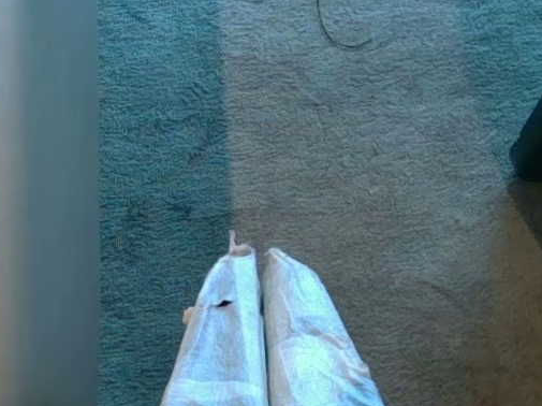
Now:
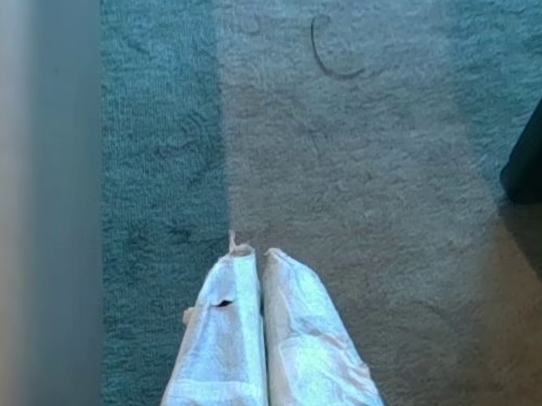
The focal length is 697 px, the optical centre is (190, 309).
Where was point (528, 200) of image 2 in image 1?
[538, 177]
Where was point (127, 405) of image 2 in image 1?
[126, 386]
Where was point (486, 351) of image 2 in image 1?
[492, 333]
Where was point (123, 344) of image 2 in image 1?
[122, 323]
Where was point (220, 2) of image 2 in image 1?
out of view
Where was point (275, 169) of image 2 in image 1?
[278, 143]
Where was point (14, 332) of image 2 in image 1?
[5, 327]
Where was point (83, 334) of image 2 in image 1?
[79, 323]
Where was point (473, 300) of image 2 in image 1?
[480, 280]
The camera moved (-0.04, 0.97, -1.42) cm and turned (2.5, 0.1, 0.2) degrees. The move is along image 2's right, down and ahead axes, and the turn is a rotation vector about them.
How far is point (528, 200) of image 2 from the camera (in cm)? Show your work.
Match in image 1: (538, 177)
Lens distortion: small
Corrected for the turn = (538, 177) rotated by (-2.5, -0.1, -0.2) degrees = (534, 207)
Disparity in y = 207 - 200 = 7 px, too small to triangulate
Depth ≈ 72.3 cm
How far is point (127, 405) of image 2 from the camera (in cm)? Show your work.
Match in image 1: (126, 386)
Lens distortion: small
Corrected for the turn = (126, 386) rotated by (-2.5, -0.1, -0.2) degrees = (125, 417)
Disparity in y = 417 - 405 = 12 px
Pixels from centre = 417 - 309 = 108 px
Depth = (focal length · move down - pixels from centre · move ahead) / disparity = (697 · 0.97 - 108 · (-1.42)) / 12 = (676.09 - (-153.36)) / 12 = 829.45 / 12 = 69.1 cm
